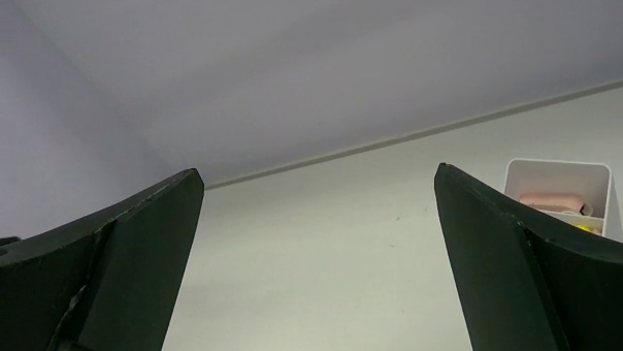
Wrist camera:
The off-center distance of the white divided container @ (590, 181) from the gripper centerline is 259 millimetres to the right.
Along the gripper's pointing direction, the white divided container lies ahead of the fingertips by 127 millimetres.
